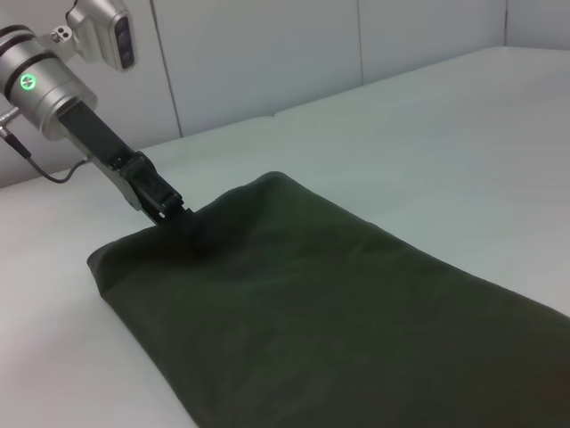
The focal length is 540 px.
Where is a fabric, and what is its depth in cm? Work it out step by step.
Position in the image: (281, 312)
Edge pixels: (105, 300), (528, 300)
Size in the image = 528 - 105 = 423 px
True size ≈ 33.5 cm
Depth = focal length × true size / size in the image = 540 × 33.5 / 423 = 42.8 cm
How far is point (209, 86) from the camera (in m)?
0.90
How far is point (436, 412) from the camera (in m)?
0.30
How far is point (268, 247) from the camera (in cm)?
51.2
